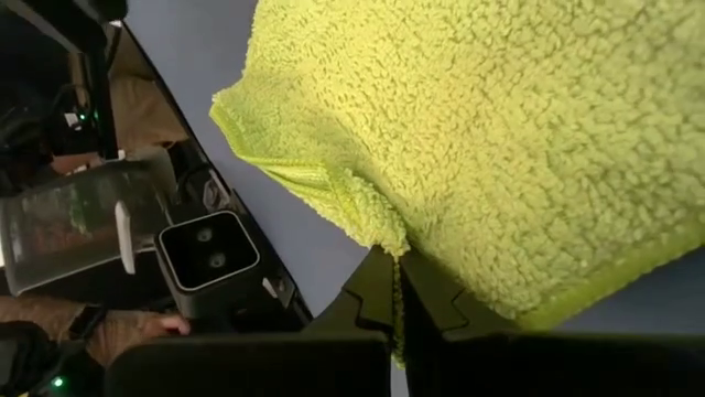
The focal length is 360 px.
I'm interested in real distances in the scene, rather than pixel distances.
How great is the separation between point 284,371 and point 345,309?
1.27 inches

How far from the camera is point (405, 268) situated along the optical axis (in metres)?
0.085

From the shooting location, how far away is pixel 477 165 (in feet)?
0.260

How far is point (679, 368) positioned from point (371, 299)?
4.5 cm

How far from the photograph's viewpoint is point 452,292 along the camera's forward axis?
72mm

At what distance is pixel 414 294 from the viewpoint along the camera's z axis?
0.073m

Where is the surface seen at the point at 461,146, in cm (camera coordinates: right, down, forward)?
(2.5, -1.2, 8.2)

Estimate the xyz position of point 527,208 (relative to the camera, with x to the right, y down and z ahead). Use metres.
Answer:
(0.035, 0.002, 0.071)

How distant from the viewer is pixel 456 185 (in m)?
0.085

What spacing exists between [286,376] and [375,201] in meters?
0.074

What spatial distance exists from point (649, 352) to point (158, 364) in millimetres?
47

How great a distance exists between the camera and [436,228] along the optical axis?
0.091m

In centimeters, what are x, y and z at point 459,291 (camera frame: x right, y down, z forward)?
(2.2, 1.9, 7.2)

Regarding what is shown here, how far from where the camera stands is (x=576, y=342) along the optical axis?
34 mm

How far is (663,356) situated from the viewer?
0.034 metres

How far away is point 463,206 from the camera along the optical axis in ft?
0.274

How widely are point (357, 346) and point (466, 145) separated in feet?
0.196

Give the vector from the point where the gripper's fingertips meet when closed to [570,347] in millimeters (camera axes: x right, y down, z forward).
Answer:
(10, -4, -75)
